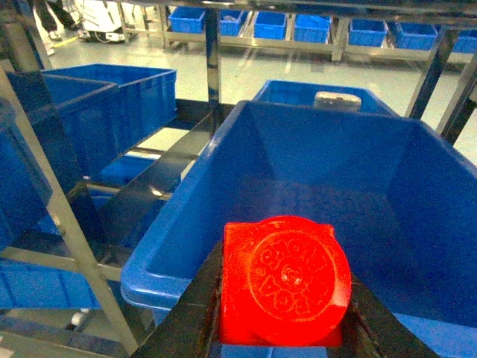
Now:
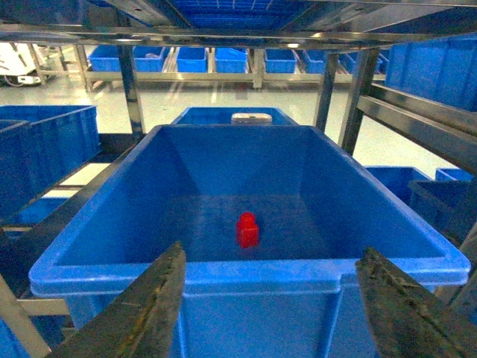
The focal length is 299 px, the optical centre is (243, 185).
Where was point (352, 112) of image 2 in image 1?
[461, 103]
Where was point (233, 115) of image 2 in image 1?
[317, 94]
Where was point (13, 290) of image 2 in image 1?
[94, 253]
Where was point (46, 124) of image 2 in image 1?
[131, 88]
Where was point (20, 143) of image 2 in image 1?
[107, 106]
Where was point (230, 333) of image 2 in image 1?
out of view
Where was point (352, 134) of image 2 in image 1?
[454, 128]
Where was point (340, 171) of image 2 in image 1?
[458, 184]
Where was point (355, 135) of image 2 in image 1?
[459, 130]
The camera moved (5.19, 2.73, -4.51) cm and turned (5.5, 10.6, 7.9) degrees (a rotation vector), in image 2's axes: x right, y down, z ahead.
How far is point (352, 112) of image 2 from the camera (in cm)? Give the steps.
Same point in image 1: (461, 103)
Lens distortion: small
Without the rotation = (461, 103) rotated by (-5.5, -10.6, -7.9) degrees = (373, 118)
Shift in x = 373 - 352 = 21 px
Pixels from centre = 373 - 243 = 130 px
Depth = (focal length × move right - pixels from centre × move ahead) / shift = (299 × 5.19 - 130 × (-4.51)) / 21 = (1551.81 - (-586.3)) / 21 = 2138.11 / 21 = 101.8 cm
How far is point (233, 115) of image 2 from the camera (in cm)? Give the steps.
Same point in image 1: (317, 94)
Lens distortion: small
Without the rotation = (317, 94) rotated by (-5.5, -10.6, -7.9) degrees = (249, 121)
Shift in x = 249 - 233 = 16 px
Pixels from centre = 249 - 243 = 6 px
Depth = (focal length × move right - pixels from centre × move ahead) / shift = (299 × 5.19 - 6 × (-4.51)) / 16 = (1551.81 - (-27.06)) / 16 = 1578.87 / 16 = 98.7 cm
